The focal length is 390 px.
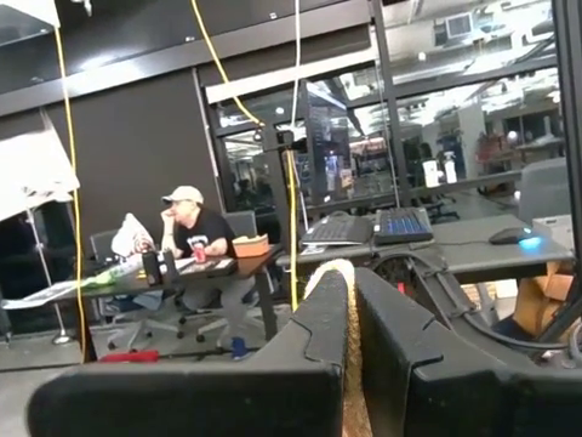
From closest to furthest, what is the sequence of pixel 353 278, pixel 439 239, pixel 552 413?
pixel 552 413 < pixel 353 278 < pixel 439 239

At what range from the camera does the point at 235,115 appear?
3.543 metres

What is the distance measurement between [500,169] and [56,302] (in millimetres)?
3471

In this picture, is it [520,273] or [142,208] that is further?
[142,208]

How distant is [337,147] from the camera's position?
149.6cm

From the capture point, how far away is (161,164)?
141.10 inches

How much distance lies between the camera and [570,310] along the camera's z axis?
0.631m

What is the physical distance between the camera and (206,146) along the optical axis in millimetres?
3530

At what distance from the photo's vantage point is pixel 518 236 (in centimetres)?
112.7

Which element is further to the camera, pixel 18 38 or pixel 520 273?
pixel 18 38

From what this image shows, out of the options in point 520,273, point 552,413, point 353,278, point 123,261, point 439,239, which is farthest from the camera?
point 123,261

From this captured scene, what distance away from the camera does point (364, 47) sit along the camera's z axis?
328.7 centimetres

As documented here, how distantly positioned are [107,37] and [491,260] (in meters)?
3.723

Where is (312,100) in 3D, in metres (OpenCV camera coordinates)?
(0.064, -0.348, 1.156)

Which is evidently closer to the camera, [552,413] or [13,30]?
[552,413]

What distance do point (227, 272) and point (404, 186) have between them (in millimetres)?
1908

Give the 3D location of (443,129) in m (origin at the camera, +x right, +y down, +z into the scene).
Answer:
(1.331, -0.779, 3.372)

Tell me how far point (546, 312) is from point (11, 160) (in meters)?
4.472

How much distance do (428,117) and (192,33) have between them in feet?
7.129

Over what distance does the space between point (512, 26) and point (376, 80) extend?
1.204 m

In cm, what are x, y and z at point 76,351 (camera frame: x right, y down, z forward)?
(-190.1, 118.2, 353.0)

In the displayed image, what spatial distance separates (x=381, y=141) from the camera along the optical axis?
11.258 ft

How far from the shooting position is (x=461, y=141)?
3.359 meters
